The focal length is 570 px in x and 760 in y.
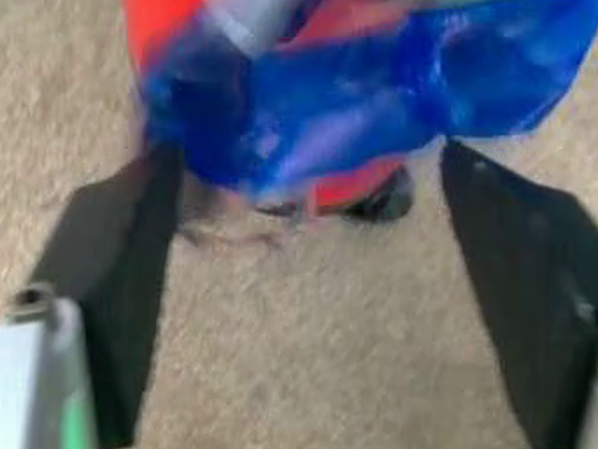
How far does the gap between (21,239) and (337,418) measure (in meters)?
0.231

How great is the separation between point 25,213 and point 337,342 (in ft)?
0.742

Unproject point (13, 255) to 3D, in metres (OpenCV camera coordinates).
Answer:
(-0.196, 0.016, 0.379)

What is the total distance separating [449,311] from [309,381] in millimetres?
98

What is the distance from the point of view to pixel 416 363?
1.204 feet

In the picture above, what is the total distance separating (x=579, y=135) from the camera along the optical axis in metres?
0.425

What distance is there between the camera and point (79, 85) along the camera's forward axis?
1.392ft

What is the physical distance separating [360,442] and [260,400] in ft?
0.206

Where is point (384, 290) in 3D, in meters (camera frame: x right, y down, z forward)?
(0.056, 0.032, 0.385)

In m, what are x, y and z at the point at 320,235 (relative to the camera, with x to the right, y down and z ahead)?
(0.014, 0.006, 0.397)

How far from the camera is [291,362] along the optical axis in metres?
0.365

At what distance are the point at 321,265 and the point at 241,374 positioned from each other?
3.03 inches

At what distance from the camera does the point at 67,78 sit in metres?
0.426

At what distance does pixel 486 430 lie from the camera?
355 millimetres

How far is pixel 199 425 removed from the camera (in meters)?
0.350

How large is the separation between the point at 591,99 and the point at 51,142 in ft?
1.324

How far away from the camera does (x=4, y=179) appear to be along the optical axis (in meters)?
0.396

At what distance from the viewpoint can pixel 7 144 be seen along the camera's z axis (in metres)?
0.405
